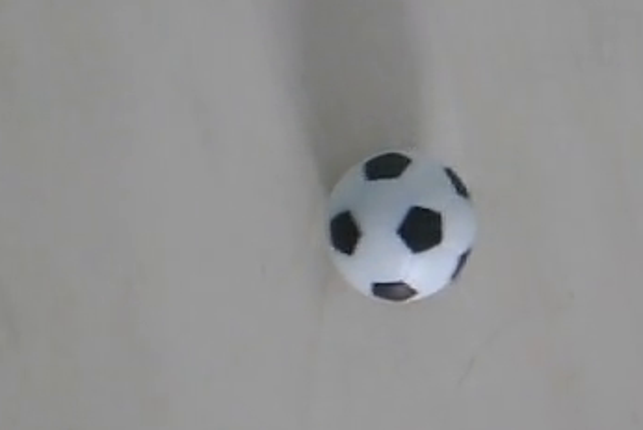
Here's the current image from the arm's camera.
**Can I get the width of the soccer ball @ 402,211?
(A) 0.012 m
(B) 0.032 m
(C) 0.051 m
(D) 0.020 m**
(B)

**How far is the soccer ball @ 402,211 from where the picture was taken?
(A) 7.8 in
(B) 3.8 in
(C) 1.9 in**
(A)

